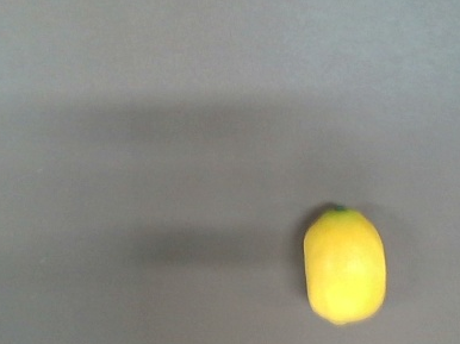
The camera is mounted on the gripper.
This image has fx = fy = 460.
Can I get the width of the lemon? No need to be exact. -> It measures about 57 mm.
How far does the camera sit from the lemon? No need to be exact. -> About 322 mm.
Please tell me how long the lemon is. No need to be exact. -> It comes to about 87 mm.
